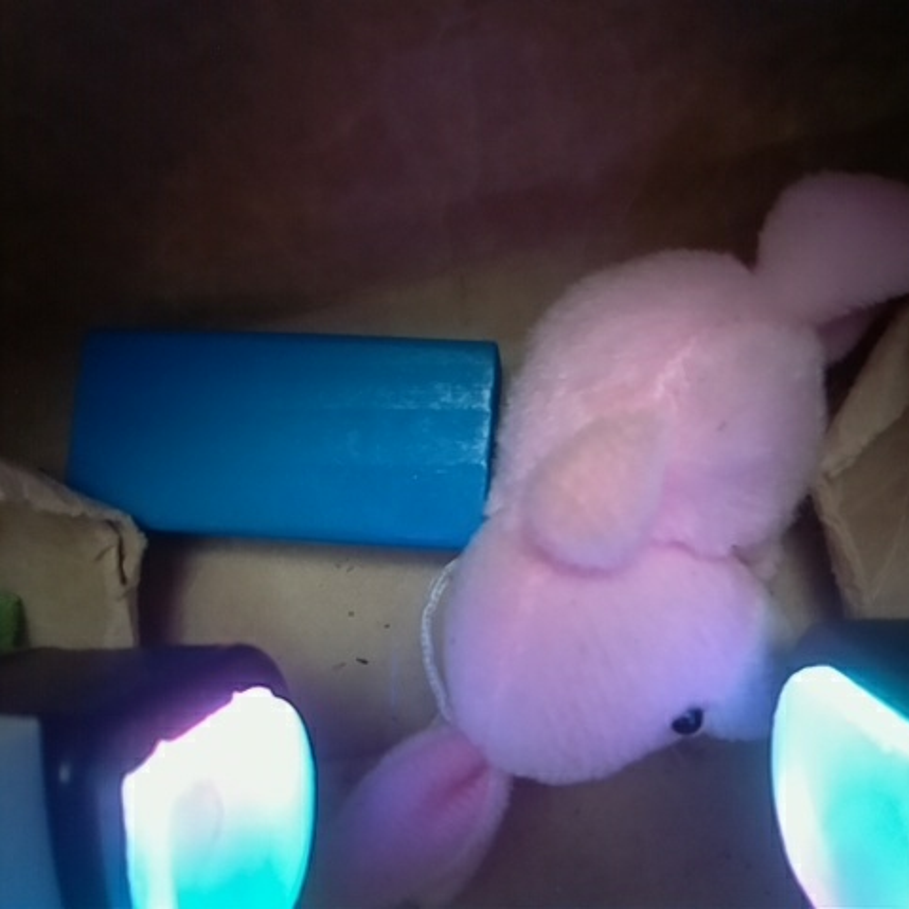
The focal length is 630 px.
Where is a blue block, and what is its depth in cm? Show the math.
Position in the image: (288, 436)
Edge pixels: (276, 539), (289, 333)
Size in pixels = sqrt((289 - 276)^2 + (539 - 333)^2) = 206 px
Physical size ≈ 2.7 cm
Depth = focal length * physical size / size in pixels = 630 * 2.7 / 206 = 8.3 cm
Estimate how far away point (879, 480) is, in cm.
7.9
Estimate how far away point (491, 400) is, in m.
0.080
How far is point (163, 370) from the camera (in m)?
0.083
